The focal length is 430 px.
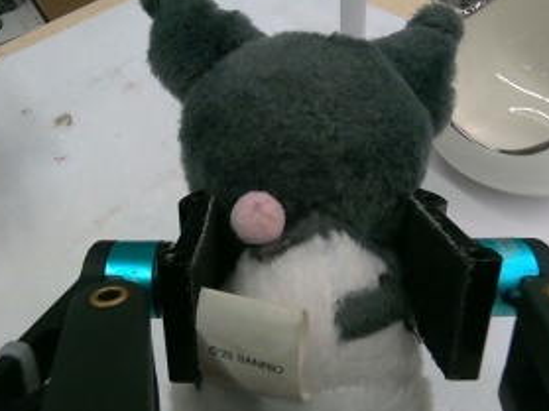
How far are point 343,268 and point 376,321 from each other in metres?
0.011

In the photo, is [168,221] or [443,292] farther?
[168,221]

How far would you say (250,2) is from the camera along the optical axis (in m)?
0.504

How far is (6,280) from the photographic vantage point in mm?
295

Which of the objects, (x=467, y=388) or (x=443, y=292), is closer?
(x=443, y=292)

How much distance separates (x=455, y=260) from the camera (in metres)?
0.074

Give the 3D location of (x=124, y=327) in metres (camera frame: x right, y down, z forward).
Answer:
(-0.021, 0.017, 0.060)

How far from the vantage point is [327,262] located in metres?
0.074

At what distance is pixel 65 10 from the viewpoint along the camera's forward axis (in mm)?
1740

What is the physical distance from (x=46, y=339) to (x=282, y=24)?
45.4 cm

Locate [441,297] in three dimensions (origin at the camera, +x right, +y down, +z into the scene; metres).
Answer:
(0.030, 0.017, 0.078)

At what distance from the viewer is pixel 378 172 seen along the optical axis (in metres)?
0.077

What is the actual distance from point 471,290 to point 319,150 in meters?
0.034

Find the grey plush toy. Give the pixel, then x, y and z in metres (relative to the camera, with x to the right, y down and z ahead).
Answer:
(309, 134), at (0.006, -0.012, 0.072)

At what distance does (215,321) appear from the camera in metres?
0.071

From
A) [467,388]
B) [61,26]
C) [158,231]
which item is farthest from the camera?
[61,26]

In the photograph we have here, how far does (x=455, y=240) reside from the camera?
7.5 cm
